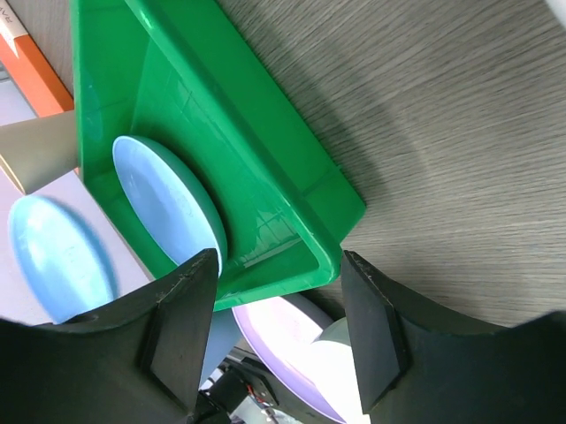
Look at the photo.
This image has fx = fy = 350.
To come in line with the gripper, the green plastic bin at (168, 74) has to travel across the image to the right.
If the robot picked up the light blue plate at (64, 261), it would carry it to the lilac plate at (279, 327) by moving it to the right in the frame.
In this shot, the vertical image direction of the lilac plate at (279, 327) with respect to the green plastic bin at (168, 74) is down.
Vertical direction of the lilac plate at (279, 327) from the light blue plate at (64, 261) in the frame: down
